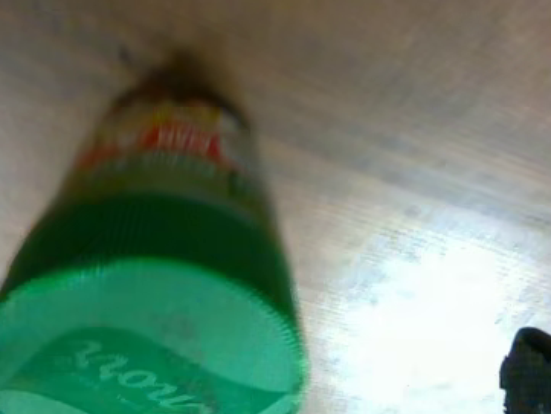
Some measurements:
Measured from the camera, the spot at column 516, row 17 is 149 mm away.
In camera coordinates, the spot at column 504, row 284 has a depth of 208 mm.
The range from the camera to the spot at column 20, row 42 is 138 mm.
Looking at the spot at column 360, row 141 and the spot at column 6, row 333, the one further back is the spot at column 360, row 141.
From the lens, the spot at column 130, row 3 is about 136 mm away.
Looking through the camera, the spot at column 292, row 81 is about 153 mm away.
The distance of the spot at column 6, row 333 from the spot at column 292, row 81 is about 105 mm.
